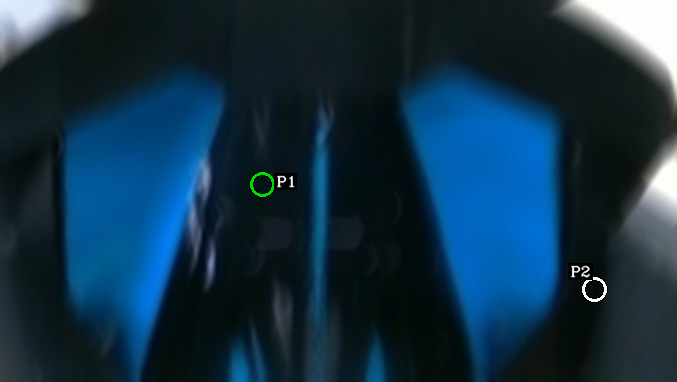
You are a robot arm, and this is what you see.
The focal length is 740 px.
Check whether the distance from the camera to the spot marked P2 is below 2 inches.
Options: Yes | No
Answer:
No
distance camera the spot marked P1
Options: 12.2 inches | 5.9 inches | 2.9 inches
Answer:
2.9 inches
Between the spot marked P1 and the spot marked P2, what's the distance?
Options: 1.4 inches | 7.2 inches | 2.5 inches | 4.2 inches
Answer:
1.4 inches
